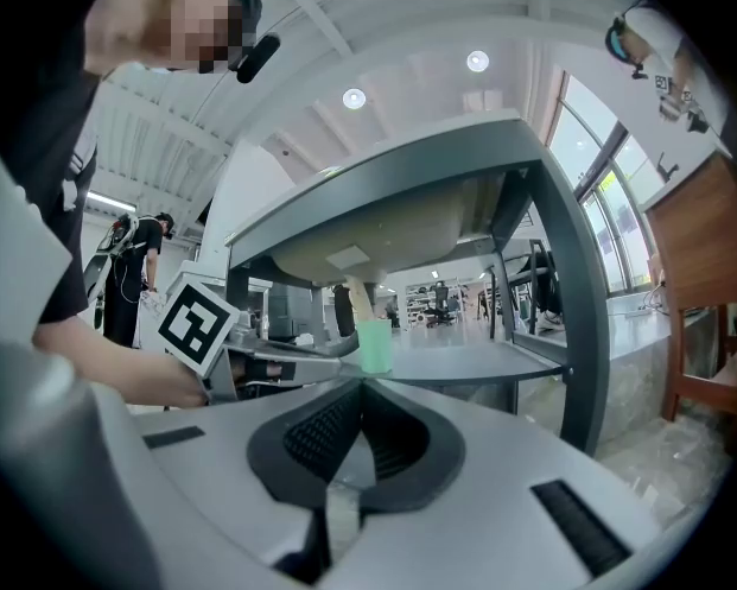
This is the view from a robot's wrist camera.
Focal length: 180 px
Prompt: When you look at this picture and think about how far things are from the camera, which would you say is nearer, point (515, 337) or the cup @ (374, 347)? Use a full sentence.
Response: Looking at point (515, 337) and the cup @ (374, 347), what sits nearer the lens is the cup @ (374, 347).

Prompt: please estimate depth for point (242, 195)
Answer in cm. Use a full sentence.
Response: Point (242, 195) is at a depth of 158.8 centimetres.

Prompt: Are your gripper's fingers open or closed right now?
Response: The gripper looks closed, with its fingertips together.

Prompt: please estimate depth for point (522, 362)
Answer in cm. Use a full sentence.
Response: From where the picture was taken, point (522, 362) is about 22.9 centimetres away.

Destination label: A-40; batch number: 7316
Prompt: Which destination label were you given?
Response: A-40

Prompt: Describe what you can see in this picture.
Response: A fisheye view past a gripper's dark fingers shows a dark-framed table with a shelf and a pale green container, with several people around a bright, white-ceilinged room.

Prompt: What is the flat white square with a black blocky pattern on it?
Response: A printed fiducial marker

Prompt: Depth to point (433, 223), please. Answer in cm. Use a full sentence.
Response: The depth of point (433, 223) is 28.6 centimetres.

